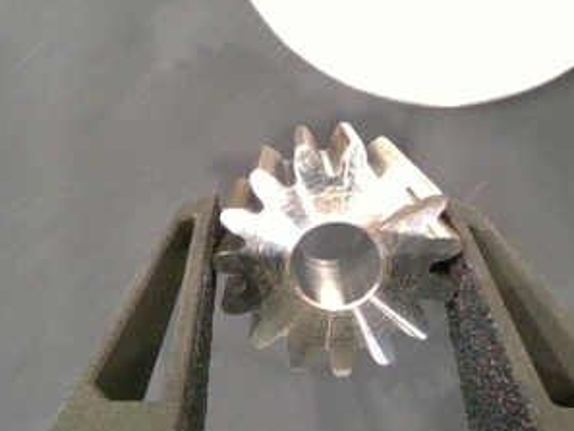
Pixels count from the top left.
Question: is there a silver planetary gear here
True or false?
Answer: true

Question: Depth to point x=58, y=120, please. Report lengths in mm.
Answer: 192 mm

